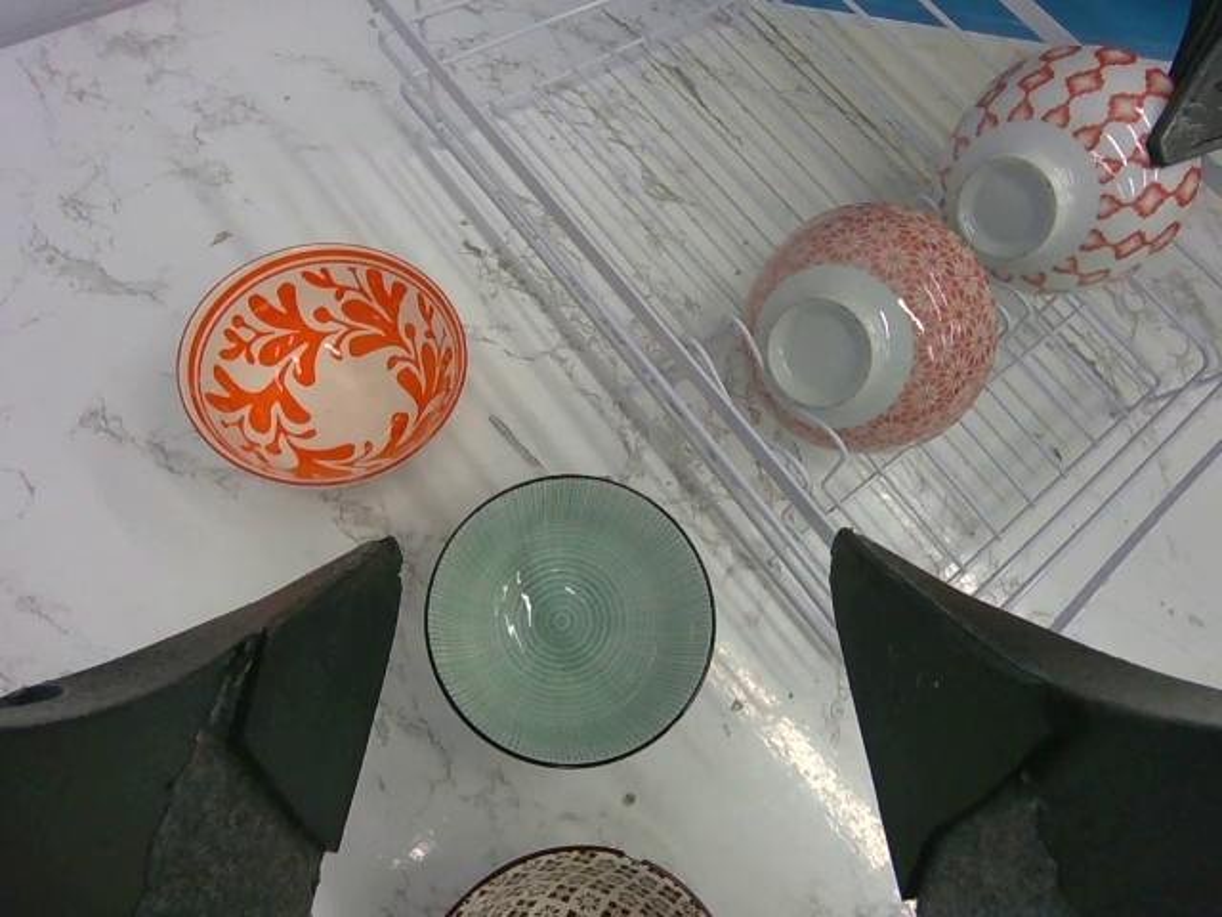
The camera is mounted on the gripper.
In a top-bottom mirrored copy of this photo, which side shows the orange floral bowl near (x=325, y=354), left or right?
left

If the photo were rotated a quarter turn clockwise, would the orange floral bowl near (x=325, y=354) end up nearer the bottom or top?
top

